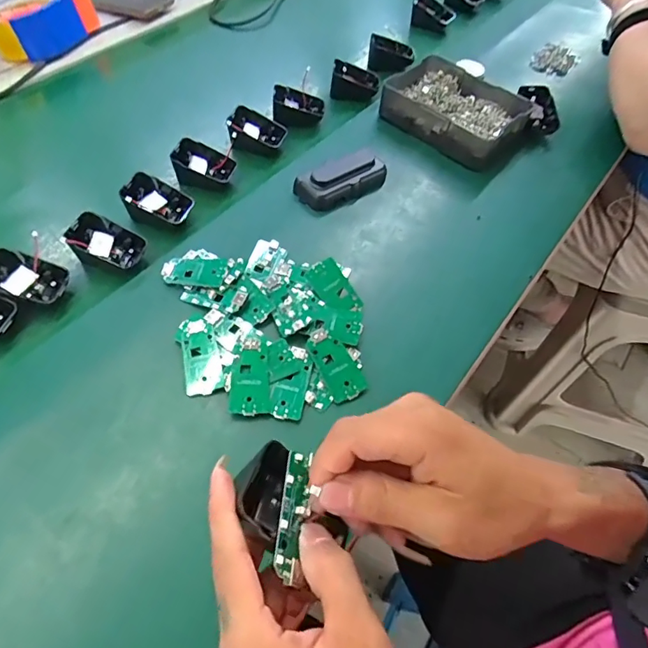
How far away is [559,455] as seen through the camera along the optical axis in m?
1.16

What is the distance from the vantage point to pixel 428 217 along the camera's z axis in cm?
54.2

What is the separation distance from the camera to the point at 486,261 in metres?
0.54

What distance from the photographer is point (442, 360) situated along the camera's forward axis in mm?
531

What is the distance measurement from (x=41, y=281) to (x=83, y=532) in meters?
0.23

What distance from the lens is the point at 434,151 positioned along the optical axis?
605 millimetres

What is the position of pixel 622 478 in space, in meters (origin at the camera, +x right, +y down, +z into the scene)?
(0.173, 0.089, 0.298)

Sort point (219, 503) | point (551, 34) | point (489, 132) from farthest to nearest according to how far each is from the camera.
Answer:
point (551, 34) > point (489, 132) > point (219, 503)

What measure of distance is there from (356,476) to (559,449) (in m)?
1.07

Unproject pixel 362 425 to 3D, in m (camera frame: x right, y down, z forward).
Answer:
(0.018, 0.049, 0.242)

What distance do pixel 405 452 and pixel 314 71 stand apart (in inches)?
49.79

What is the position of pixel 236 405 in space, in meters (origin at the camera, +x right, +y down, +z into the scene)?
(-0.070, 0.064, 0.385)

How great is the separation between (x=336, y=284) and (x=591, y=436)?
35.55 inches

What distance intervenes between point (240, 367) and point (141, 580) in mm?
162

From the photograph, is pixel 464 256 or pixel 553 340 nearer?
pixel 464 256

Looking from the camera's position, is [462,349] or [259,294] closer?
[259,294]

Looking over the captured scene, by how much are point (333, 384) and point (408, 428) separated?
178mm

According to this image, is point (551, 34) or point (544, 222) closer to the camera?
point (544, 222)

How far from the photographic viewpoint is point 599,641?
434mm

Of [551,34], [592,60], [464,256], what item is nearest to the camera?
[464,256]

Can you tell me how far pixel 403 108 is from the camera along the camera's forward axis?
596mm

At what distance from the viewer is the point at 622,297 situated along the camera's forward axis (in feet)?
2.75

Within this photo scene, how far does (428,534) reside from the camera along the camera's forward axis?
237 millimetres
